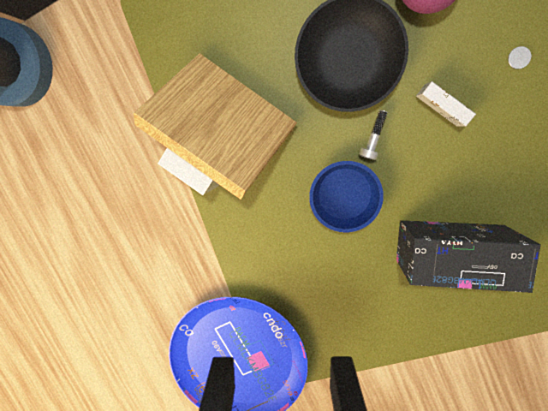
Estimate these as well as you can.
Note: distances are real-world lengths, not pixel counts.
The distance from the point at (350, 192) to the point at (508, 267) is 157 mm.
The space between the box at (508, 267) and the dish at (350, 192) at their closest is 28 mm.
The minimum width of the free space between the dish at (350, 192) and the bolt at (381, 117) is 7 mm.
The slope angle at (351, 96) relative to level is 36 degrees.
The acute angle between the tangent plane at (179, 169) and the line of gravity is 90 degrees.
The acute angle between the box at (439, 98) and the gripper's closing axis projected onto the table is 36 degrees.
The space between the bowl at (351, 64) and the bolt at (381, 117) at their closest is 11 mm.
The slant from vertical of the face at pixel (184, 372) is 62 degrees.
